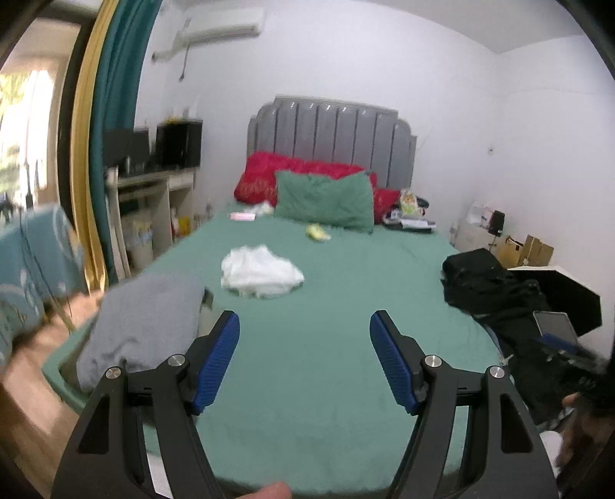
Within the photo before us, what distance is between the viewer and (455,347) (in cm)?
49.7

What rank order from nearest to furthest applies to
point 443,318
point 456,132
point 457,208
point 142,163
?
point 443,318
point 142,163
point 456,132
point 457,208

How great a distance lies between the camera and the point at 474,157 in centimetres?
175.0

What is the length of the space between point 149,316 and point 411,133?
2164mm

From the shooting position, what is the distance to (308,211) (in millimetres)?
1374

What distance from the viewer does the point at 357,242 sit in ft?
3.805

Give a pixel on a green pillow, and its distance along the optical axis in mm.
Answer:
(327, 200), 1351 mm

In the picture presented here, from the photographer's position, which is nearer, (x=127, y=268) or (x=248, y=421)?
(x=248, y=421)

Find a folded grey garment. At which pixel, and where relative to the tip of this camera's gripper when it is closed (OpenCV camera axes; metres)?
(142, 323), offset (-0.265, 0.078, 0.184)

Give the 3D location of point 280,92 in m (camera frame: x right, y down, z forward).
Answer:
(-0.200, -1.349, 1.654)

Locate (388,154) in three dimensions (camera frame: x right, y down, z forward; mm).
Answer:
(708, -840, 1789)

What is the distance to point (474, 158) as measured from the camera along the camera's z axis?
175.5 centimetres

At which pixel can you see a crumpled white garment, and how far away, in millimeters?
(261, 271), 681 millimeters

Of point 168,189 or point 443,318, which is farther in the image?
point 168,189

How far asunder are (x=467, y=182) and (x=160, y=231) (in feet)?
9.221

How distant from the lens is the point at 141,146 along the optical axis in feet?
4.644

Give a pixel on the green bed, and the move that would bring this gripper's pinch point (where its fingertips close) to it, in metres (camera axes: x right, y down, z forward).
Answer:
[338,307], offset (0.096, 0.115, 0.518)

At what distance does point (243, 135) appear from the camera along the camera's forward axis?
180.7 cm

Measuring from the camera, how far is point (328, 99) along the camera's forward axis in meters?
1.665

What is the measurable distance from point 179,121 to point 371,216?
164.5 centimetres

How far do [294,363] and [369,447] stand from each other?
23.2 centimetres
